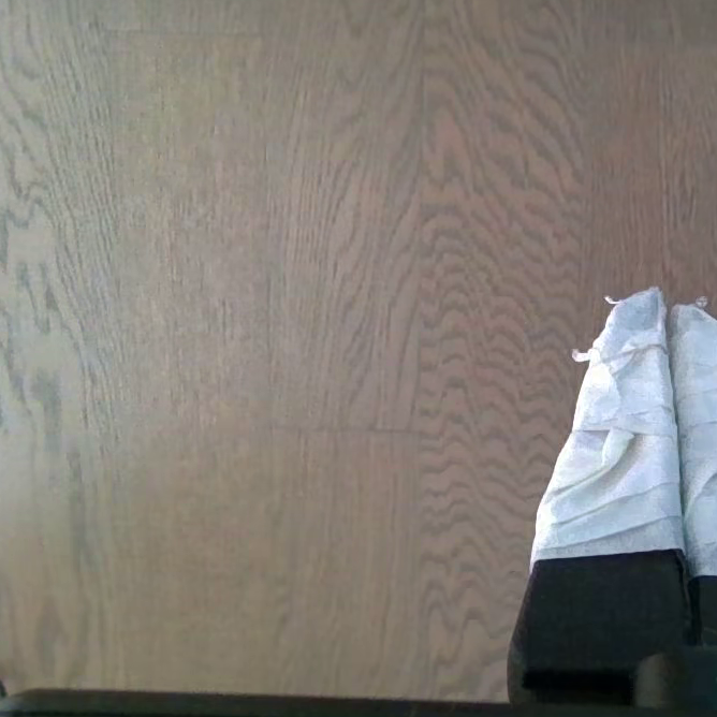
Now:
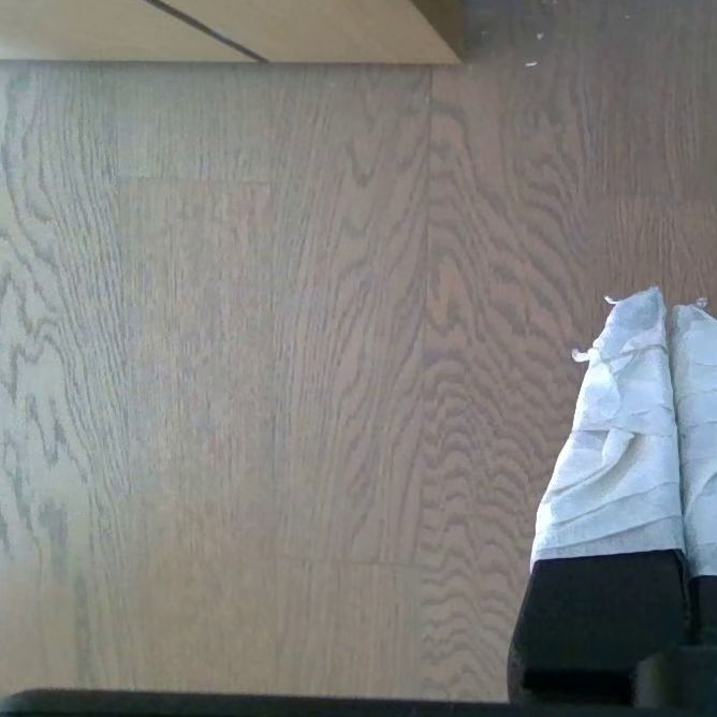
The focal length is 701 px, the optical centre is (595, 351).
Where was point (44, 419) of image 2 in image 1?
[35, 285]
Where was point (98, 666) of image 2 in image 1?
[94, 548]
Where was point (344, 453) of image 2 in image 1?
[339, 315]
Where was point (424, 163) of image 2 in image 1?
[418, 11]
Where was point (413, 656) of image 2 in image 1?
[412, 527]
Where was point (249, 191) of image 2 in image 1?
[241, 43]
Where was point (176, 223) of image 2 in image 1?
[167, 79]
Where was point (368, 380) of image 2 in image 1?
[364, 238]
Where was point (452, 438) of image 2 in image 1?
[449, 297]
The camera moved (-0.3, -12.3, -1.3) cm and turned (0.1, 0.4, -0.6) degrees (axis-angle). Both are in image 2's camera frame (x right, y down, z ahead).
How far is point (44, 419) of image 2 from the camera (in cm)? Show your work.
Match in image 1: (35, 285)
Lens distortion: small
With the camera's turn undone = (35, 285) rotated by (-0.1, -0.4, 0.6) degrees = (28, 280)
Disparity in y = 280 - 419 = -139 px
Pixels from centre = 280 - 351 = -71 px
Depth = (focal length * move down - pixels from centre * move ahead) / disparity = (701 * (-12.3) - (-71) * (-1.3)) / (-139) = (-8622.3 - 92.3) / (-139) = -8714.6 / (-139) = 62.7 cm
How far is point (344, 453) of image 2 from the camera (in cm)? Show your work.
Match in image 1: (339, 315)
Lens distortion: small
With the camera's turn undone = (339, 315) rotated by (-0.1, -0.4, 0.6) degrees = (334, 313)
Disparity in y = 313 - 453 = -140 px
Pixels from centre = 313 - 351 = -38 px
Depth = (focal length * move down - pixels from centre * move ahead) / disparity = (701 * (-12.3) - (-38) * (-1.3)) / (-140) = (-8622.3 - 49.4) / (-140) = -8671.7 / (-140) = 61.9 cm
